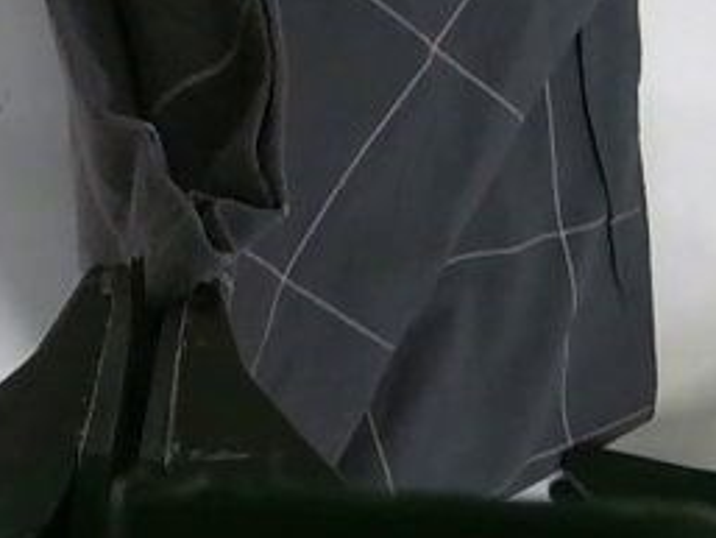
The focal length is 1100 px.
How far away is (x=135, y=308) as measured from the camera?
0.128 metres

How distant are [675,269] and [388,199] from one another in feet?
0.518

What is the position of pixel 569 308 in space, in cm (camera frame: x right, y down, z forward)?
(7.8, 1.4, 42.8)

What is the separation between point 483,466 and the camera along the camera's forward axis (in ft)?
1.381

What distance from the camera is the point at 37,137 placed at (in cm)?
31.5

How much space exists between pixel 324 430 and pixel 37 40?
0.160 m

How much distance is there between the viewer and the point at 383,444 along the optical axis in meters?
0.394

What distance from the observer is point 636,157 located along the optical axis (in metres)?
0.432

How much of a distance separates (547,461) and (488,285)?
82 millimetres

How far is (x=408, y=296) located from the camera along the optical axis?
37.7cm

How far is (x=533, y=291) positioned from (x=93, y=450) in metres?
0.339

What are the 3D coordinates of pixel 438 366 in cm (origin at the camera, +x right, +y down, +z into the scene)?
(2.7, 3.4, 40.0)

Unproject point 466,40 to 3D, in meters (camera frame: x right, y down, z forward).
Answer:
(0.035, -0.075, 0.362)

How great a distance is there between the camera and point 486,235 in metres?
0.397

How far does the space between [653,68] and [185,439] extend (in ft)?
1.216

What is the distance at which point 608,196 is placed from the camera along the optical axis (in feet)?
1.397

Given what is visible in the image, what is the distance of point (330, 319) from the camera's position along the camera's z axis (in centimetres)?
36.5

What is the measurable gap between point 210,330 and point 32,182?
0.713 ft
